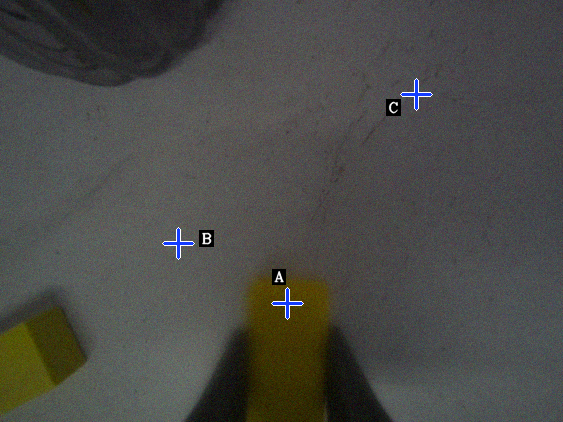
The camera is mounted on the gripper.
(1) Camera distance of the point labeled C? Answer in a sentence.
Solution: I'd estimate 93mm.
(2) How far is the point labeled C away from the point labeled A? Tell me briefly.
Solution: ~90mm
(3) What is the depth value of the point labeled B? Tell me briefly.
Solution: 103mm from the camera.
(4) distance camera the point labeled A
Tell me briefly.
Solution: Close to 83mm.
